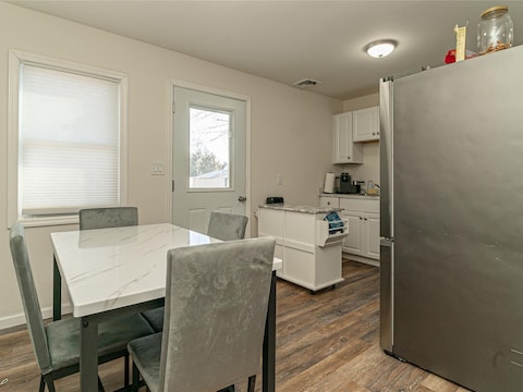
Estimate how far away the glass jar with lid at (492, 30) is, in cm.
152.1
